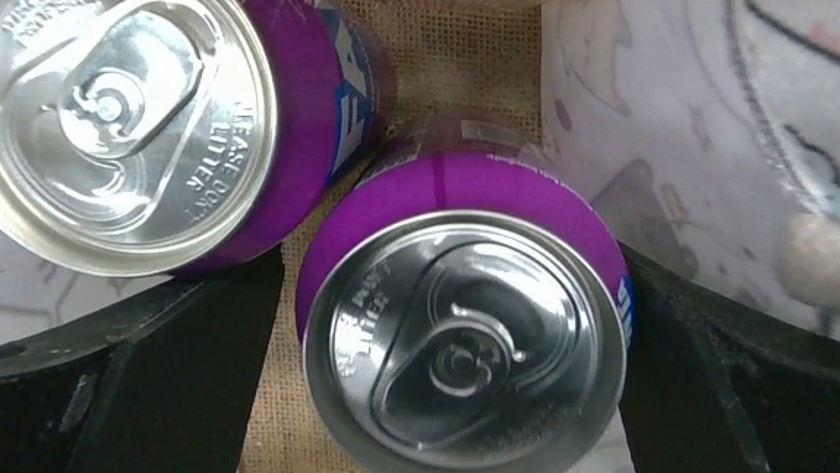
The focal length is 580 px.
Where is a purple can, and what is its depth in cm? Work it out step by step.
Position in the image: (466, 302)
Edges: (342, 200), (589, 447)
Apparent span = √((589 - 342)² + (447 - 200)²) = 349 px
True span ≈ 5.9 cm
Depth = focal length × true span / apparent span = 580 × 5.9 / 349 = 9.8 cm
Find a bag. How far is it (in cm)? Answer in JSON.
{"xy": [471, 53], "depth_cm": 19.3}
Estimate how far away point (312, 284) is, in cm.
9.5
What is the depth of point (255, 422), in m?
0.224
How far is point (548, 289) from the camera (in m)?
0.089
